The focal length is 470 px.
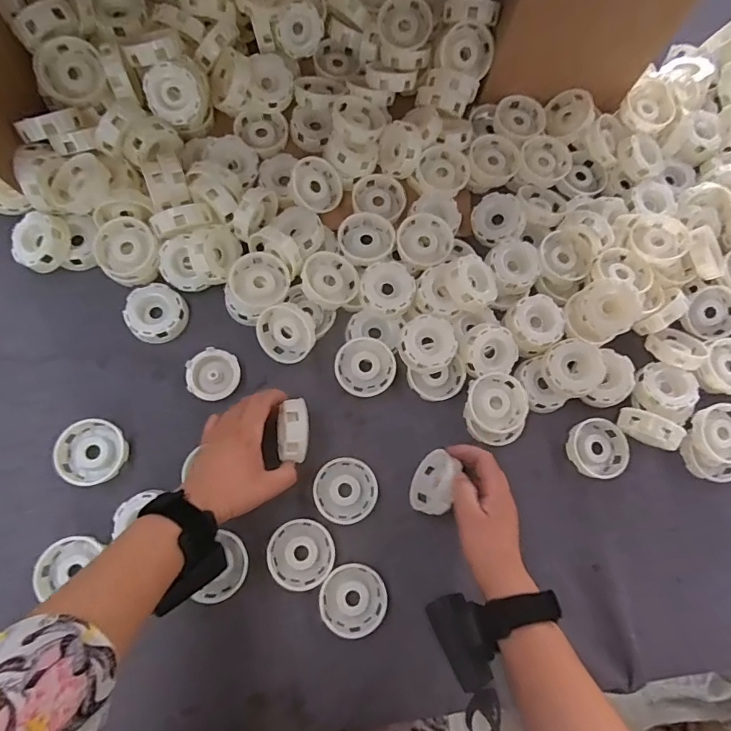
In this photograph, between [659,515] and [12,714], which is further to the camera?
[659,515]

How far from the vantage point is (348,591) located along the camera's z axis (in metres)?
0.483

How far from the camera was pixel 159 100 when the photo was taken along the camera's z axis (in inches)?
21.44

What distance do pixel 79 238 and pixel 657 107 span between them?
0.753 metres

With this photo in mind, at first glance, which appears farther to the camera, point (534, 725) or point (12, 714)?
point (534, 725)

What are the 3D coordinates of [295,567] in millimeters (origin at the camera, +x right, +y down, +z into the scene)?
(-71, 206, 484)

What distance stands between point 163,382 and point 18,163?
280mm

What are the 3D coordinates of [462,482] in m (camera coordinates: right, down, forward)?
(0.090, 0.110, 0.447)

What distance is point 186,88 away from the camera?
0.534 m

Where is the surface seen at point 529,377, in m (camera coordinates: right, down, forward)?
(0.189, 0.014, 0.550)

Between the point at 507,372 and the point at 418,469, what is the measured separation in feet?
0.490

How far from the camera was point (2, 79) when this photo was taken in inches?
19.56

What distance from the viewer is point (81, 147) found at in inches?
20.44

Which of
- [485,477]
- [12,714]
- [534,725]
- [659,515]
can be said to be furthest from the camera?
[659,515]

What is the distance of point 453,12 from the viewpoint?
0.545 meters

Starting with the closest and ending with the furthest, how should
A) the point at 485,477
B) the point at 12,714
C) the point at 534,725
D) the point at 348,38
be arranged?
the point at 12,714 → the point at 534,725 → the point at 485,477 → the point at 348,38

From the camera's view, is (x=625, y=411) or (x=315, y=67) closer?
(x=625, y=411)

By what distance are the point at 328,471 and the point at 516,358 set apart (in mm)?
249

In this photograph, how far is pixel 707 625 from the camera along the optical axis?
0.559 meters

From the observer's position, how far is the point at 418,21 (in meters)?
0.581

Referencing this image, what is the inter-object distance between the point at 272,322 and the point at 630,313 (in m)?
0.403

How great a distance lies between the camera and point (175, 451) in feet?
1.695

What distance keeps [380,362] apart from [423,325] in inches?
2.53
